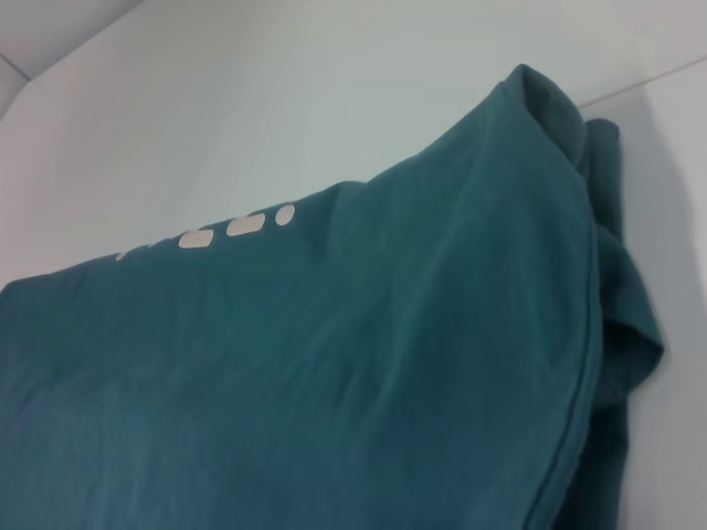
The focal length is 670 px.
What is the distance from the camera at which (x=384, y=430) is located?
280 mm

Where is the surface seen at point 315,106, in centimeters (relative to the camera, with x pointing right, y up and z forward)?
(-3.3, 12.2, 50.5)

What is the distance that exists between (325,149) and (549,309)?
0.241 m

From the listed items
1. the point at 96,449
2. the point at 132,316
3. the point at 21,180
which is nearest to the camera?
the point at 96,449

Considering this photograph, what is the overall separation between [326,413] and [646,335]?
139 mm

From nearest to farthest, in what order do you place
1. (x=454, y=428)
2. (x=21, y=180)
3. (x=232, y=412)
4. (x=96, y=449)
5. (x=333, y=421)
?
1. (x=454, y=428)
2. (x=333, y=421)
3. (x=232, y=412)
4. (x=96, y=449)
5. (x=21, y=180)

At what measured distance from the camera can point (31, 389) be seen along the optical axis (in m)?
0.479

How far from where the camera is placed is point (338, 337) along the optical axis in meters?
0.329

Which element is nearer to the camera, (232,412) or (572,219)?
(572,219)

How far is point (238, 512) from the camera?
0.306m

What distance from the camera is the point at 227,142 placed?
1.819 feet

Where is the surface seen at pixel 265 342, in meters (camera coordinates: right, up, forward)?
(-0.051, -0.040, 0.362)

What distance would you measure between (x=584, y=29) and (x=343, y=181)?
0.161 metres

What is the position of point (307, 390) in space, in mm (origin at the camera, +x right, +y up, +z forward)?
(-25, -58, 320)

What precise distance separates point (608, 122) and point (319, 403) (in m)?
0.193

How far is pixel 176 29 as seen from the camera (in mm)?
811

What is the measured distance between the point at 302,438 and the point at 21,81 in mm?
1039

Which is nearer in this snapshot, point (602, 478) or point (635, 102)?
point (602, 478)

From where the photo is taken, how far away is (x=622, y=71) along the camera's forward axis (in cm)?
34.2

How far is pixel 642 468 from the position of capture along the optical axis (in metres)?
0.231

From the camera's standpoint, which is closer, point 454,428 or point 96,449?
point 454,428

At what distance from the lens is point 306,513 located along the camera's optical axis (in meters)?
0.285

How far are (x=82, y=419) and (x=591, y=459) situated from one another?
312 millimetres
